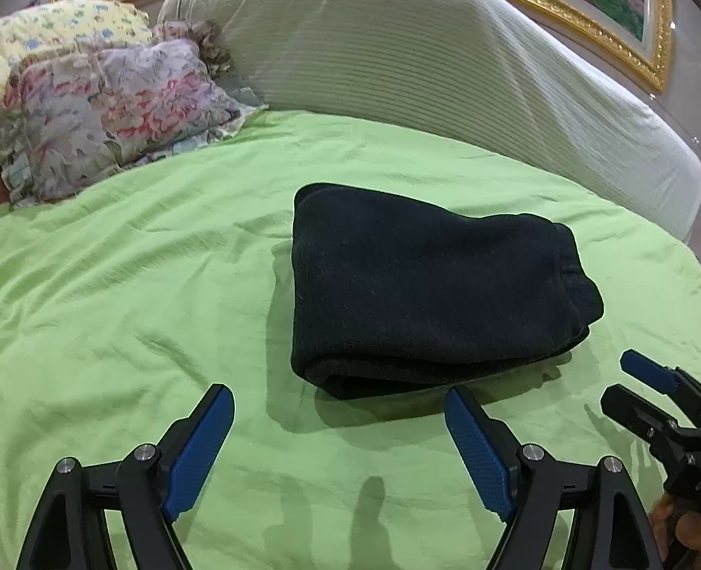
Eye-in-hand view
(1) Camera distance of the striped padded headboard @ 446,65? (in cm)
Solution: 41.9
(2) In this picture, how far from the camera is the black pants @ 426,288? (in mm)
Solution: 177
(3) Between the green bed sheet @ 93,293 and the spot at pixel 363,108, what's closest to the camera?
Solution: green bed sheet @ 93,293
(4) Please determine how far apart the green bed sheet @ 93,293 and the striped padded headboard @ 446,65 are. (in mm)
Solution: 582
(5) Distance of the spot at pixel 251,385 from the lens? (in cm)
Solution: 17.1
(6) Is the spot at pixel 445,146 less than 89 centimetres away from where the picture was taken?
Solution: Yes
